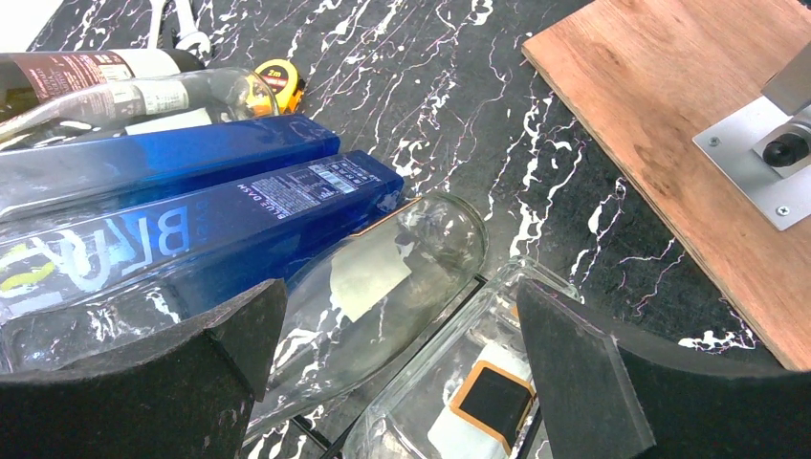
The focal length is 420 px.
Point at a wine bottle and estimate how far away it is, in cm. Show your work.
Location: (449, 411)
Edges: (427, 343), (520, 430)
Span in the image = √((520 - 427)² + (430 - 343)²) = 127 px
Actual span ≈ 6.6 cm
Distance = focal length × actual span / span in the image = 420 × 6.6 / 127 = 21.8 cm
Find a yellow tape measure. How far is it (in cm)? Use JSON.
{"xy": [277, 71], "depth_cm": 45.1}
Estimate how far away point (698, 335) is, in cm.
32.6
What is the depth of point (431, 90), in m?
0.434
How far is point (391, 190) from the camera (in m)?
0.366
